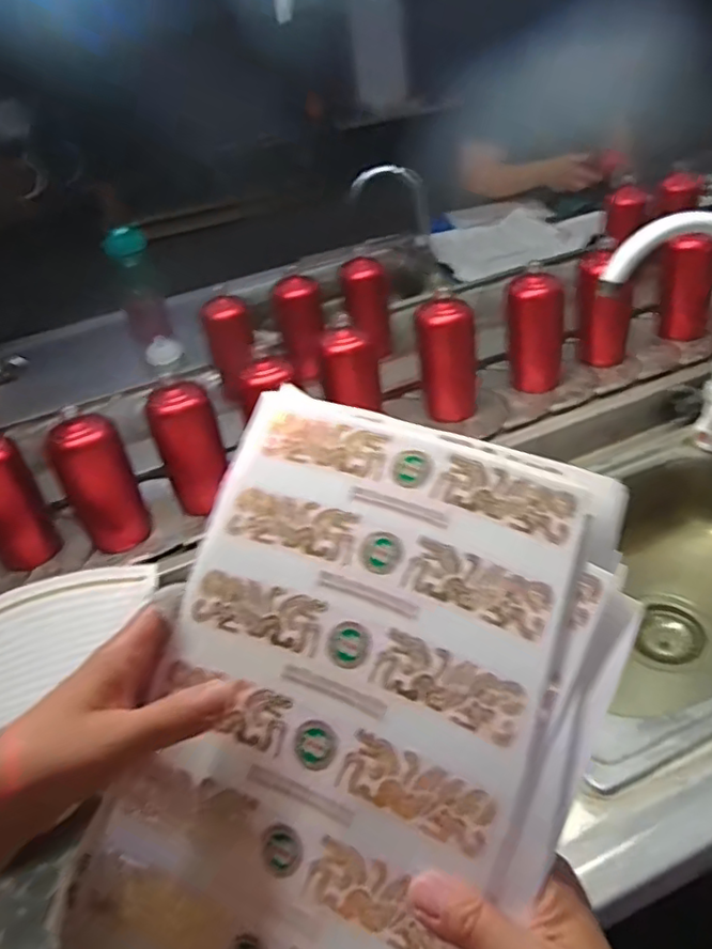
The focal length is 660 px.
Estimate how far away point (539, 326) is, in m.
0.95
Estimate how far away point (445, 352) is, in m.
0.92
